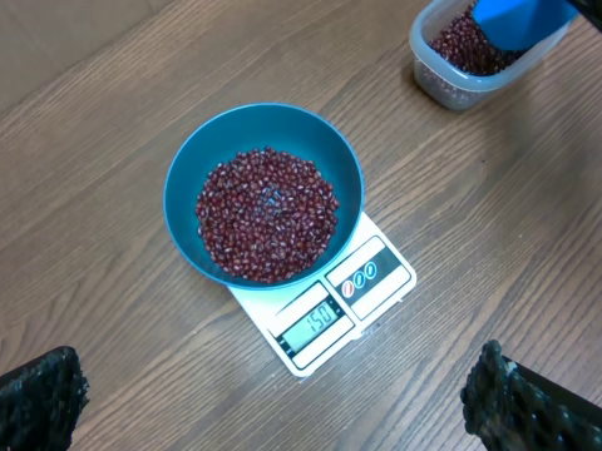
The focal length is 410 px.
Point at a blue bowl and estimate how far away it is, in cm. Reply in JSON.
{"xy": [253, 125], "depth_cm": 38.6}
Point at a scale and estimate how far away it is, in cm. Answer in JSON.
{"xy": [312, 315], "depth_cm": 38.8}
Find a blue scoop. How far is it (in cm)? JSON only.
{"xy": [519, 23], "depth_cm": 35.6}
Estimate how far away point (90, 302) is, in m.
0.424
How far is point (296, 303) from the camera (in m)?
0.391
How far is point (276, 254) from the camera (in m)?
0.371
